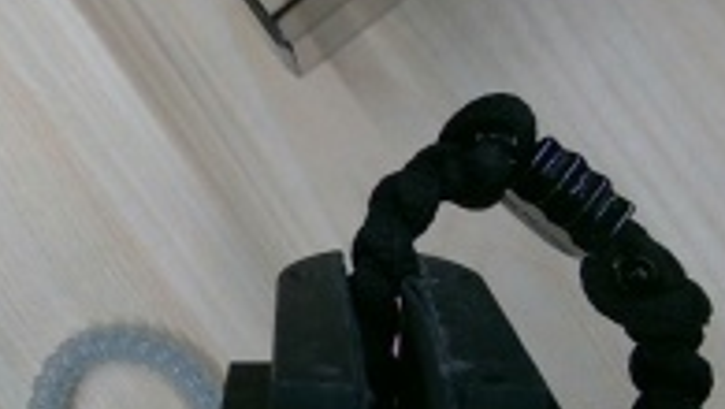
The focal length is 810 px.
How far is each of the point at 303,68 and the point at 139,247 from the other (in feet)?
0.196

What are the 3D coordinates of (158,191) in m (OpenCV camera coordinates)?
(-0.051, -0.003, 0.197)

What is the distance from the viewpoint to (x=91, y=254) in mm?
195

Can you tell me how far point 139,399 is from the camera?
19.4cm

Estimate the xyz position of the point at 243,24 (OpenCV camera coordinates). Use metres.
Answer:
(-0.030, -0.044, 0.201)

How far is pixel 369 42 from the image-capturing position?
20.3 centimetres

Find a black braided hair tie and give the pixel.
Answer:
(585,247)

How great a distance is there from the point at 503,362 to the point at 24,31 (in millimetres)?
163

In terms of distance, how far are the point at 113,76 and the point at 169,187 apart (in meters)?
0.031

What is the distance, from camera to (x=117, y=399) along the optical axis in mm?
194

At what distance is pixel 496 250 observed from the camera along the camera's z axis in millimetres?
205

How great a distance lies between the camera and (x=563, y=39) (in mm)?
208

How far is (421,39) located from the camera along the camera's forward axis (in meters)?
0.205

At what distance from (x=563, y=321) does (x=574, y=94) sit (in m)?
0.057

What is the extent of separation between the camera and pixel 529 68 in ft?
0.679
